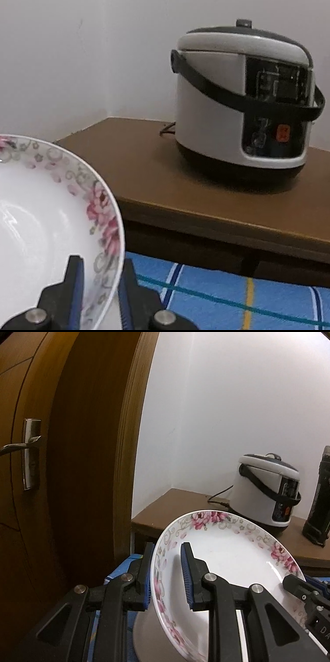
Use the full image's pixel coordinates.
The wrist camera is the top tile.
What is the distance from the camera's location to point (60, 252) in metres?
0.131

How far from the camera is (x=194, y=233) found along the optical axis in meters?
0.292

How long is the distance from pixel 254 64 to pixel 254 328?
266 millimetres

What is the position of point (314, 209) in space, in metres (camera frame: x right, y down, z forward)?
(0.204, 0.050, 0.315)

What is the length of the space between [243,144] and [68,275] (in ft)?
0.885

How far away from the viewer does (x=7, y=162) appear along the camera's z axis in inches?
6.41

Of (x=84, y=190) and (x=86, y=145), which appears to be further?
(x=86, y=145)

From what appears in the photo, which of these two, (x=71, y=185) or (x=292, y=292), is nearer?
(x=71, y=185)

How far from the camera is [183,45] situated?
1.110ft

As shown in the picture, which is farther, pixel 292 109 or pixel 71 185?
pixel 292 109

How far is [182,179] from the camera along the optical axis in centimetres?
36.5

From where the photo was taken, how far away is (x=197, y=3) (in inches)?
21.89

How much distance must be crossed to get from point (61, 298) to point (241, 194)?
291 mm

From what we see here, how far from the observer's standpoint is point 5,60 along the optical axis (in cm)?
33.0

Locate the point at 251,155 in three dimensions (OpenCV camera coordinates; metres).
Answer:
(0.107, -0.013, 0.319)

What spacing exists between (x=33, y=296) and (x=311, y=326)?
0.800 ft

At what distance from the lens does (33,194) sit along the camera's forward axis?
156 millimetres
